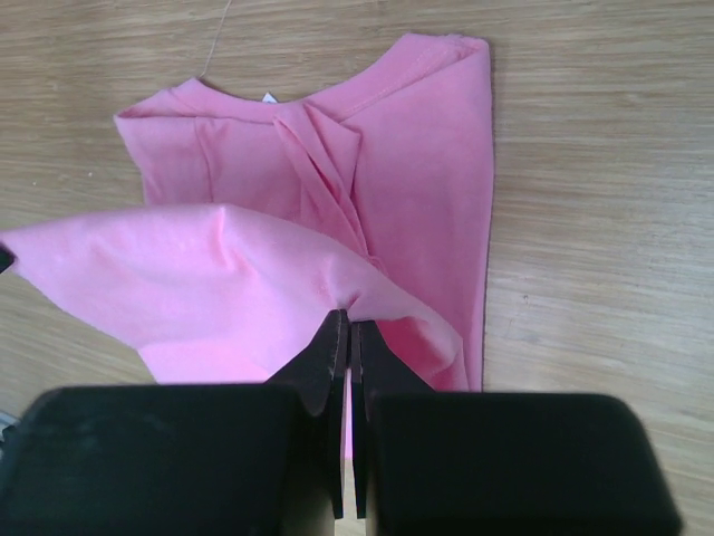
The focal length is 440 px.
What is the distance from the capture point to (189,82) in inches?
11.25

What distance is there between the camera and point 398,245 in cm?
25.2

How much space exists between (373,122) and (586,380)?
181 millimetres

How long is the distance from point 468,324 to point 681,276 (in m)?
0.103

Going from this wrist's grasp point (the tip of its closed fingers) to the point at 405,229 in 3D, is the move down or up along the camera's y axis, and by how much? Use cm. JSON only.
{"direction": "up", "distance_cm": 4.0}

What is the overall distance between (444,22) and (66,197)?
34.4 centimetres

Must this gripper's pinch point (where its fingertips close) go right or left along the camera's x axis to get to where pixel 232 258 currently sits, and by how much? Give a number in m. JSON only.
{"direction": "left", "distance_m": 0.051}

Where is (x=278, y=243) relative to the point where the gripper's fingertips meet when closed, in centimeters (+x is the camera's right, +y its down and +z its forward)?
(-2.9, -2.7, 2.2)

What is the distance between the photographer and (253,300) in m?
0.198

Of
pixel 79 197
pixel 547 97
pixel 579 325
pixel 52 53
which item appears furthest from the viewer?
pixel 79 197

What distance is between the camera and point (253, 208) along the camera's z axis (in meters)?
0.286

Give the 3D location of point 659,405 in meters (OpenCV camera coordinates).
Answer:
(0.154, 0.070, 0.220)

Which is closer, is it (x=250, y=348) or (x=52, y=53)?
(x=250, y=348)

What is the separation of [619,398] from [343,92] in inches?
8.73

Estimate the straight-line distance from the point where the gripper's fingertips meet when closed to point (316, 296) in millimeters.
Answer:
21

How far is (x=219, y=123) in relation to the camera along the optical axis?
0.283m

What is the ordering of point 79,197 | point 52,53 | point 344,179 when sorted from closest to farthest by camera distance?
point 344,179, point 52,53, point 79,197

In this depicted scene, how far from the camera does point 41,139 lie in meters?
0.369

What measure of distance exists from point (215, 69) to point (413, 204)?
156 mm

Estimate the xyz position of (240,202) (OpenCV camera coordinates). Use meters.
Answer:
(-0.078, -0.043, 0.290)

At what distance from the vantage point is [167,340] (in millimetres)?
243

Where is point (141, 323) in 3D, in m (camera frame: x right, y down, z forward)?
(-0.116, 0.030, 0.232)

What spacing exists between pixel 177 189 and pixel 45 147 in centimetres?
15.8

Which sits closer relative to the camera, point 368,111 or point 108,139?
point 368,111

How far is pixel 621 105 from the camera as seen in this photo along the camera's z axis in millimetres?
193

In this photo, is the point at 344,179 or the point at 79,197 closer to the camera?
the point at 344,179

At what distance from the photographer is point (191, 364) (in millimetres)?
259
